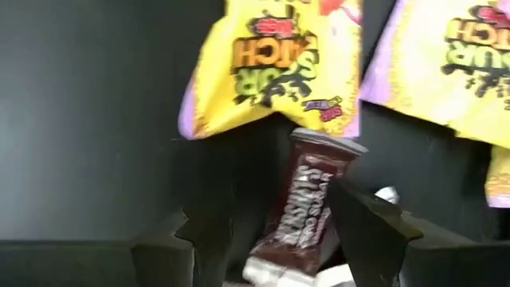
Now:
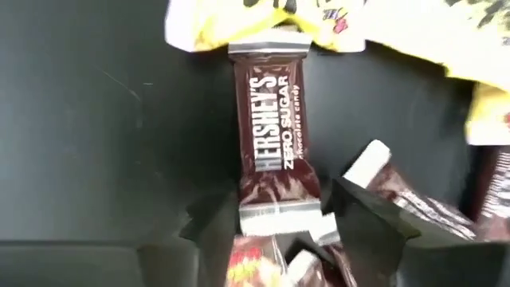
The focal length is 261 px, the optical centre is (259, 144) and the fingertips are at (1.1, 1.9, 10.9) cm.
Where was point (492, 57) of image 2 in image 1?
[496, 121]
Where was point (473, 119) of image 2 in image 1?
[493, 180]
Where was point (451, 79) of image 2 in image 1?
[463, 139]
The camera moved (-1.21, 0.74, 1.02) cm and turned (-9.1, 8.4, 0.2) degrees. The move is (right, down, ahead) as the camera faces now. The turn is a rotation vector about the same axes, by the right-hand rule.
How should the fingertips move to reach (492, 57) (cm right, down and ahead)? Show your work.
Same point in image 1: (496, 121)
Lens distortion: small
With the camera's turn undone = (496, 121) rotated by (9.1, -8.4, -0.2) degrees = (439, 82)
Disparity in x = 439 - 492 = -53 px
Pixels from centre = 439 - 259 = 180 px
Depth = (focal length * move right - pixels from centre * move ahead) / disparity = (261 * (-1.21) - 180 * 1.02) / (-53) = (-315.81 - 183.6) / (-53) = -499.41 / (-53) = 9.4 cm
Right of the camera = (x - centre x) * depth / focal length = (492 - 259) * 9.4 / 261 = 8.4 cm
Down from the camera = (y - centre y) * depth / focal length = (57 - 144) * 9.4 / 261 = -3.1 cm
Offset = (right, down, depth) - fingertips = (8.4, -3.1, 9.4) - (1.1, 1.9, 10.9) = (7.3, -5.0, -1.5) cm
Is that point where the fingertips would close? no
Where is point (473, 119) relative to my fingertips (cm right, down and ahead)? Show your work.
Same point in image 1: (493, 180)
Lens distortion: small
With the camera's turn undone = (493, 180) rotated by (9.1, -8.4, -0.2) degrees = (430, 136)
Disparity in x = 430 - 473 = -43 px
Pixels from centre = 430 - 259 = 171 px
Depth = (focal length * move right - pixels from centre * move ahead) / disparity = (261 * (-1.21) - 171 * 1.02) / (-43) = (-315.81 - 174.42) / (-43) = -490.23 / (-43) = 11.4 cm
Right of the camera ~ 9.5 cm
Down from the camera ~ -1.1 cm
Offset = (right, down, depth) - fingertips = (9.5, -1.1, 11.4) - (1.1, 1.9, 10.9) = (8.4, -3.0, 0.5) cm
Is that point where the fingertips would close? no
